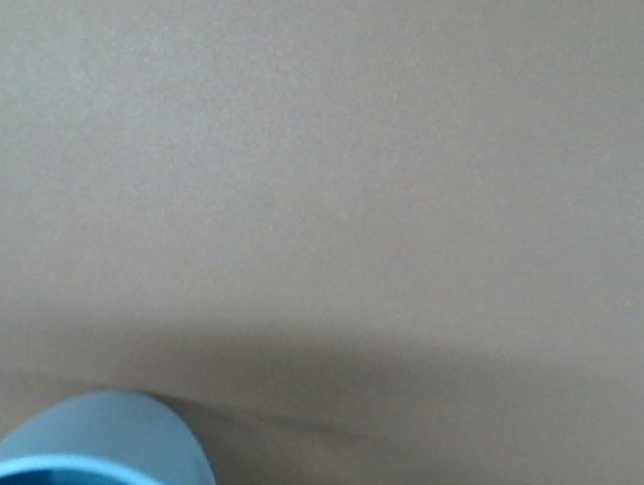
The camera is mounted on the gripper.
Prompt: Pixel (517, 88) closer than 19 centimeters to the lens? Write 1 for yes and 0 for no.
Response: 0

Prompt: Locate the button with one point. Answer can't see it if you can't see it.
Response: can't see it

